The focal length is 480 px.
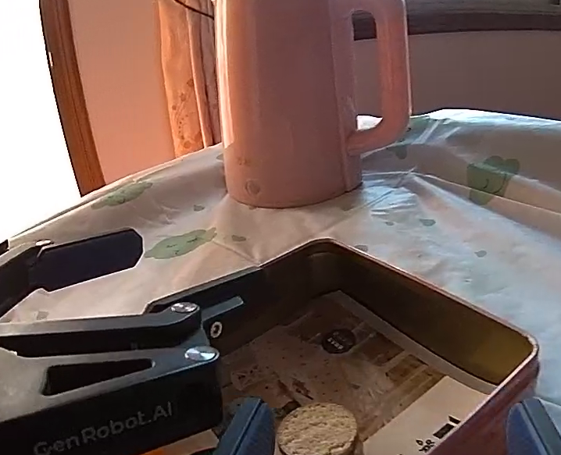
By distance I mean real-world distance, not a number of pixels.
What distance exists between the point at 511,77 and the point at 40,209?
1448 mm

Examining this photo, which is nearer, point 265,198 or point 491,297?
point 491,297

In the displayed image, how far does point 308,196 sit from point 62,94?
82.4cm

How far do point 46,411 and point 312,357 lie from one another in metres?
0.182

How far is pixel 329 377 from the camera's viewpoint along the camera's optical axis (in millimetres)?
236

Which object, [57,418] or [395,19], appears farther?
[395,19]

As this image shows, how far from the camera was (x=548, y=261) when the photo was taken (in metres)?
0.279

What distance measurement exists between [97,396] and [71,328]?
0.033 meters

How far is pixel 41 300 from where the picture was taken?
370mm

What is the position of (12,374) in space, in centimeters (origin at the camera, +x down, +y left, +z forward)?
(3.0, 6.3, 9.4)

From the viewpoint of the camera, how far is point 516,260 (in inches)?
11.50

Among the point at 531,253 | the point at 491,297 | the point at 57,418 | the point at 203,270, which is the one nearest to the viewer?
the point at 57,418

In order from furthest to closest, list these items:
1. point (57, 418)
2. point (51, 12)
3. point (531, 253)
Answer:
point (51, 12), point (531, 253), point (57, 418)

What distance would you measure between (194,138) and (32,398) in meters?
0.986

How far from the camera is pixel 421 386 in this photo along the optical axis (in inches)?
8.45

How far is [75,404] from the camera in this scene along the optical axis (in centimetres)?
8.8

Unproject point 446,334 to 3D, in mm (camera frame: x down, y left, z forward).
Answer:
(52, -80, 218)

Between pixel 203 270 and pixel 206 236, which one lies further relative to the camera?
pixel 206 236

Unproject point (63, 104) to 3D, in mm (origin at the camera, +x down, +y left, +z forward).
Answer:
(-290, 511, 1009)

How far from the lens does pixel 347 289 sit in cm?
28.3

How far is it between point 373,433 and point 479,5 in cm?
148.1

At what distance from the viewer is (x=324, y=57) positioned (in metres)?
0.400

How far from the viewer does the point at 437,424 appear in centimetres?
19.1
